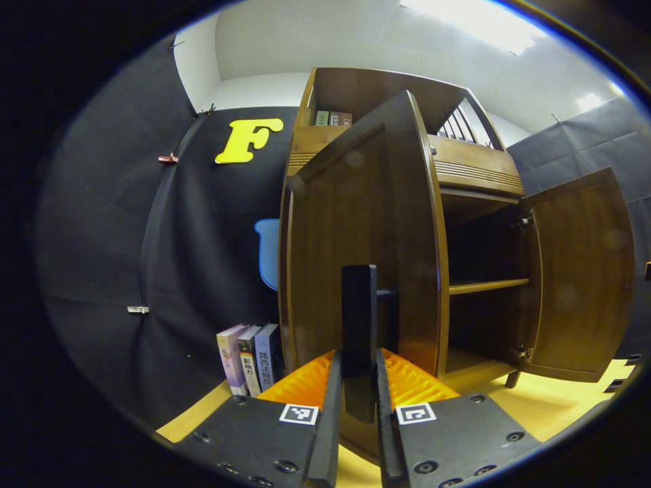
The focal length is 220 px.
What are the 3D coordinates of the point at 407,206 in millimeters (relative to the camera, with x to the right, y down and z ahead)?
(62, -33, 155)

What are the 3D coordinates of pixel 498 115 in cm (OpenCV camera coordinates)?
(182.0, -167.0, 140.5)

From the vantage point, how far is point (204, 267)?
30.47 inches

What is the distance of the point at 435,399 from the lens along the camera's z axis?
6.1cm

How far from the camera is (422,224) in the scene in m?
0.142

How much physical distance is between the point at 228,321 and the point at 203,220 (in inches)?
18.47

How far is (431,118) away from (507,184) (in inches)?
23.11

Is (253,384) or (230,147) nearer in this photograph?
(253,384)

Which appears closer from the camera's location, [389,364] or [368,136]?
[389,364]

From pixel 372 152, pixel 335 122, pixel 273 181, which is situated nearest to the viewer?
pixel 372 152

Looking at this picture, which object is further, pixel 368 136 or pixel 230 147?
pixel 230 147

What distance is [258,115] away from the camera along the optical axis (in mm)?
940

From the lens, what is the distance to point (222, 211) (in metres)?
0.822

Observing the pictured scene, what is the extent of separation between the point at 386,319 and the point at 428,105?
94.8 cm

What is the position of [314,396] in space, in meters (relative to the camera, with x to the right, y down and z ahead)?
(-0.009, 0.081, 0.078)

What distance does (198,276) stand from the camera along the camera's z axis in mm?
763

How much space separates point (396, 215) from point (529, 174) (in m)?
1.398

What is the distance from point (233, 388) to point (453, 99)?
1353 millimetres

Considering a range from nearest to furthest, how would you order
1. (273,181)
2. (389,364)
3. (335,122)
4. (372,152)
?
1. (389,364)
2. (372,152)
3. (335,122)
4. (273,181)

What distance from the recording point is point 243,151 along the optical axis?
2.886 ft

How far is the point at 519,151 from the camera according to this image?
0.865 meters

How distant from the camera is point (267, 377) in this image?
45.6 cm

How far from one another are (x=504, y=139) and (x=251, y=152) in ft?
6.817
